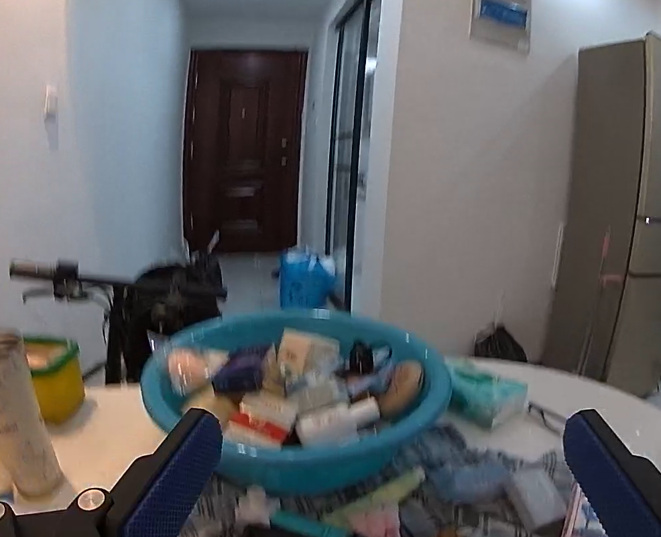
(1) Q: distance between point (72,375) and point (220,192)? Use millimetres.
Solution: roughly 3712 mm
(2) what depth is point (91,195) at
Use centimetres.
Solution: roughly 152.3 cm
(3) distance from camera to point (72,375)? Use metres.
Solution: roughly 0.462 m
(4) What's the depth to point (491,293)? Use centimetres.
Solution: roughly 181.6 cm
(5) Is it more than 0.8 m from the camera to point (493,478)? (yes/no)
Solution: no
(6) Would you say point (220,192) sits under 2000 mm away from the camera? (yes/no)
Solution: no
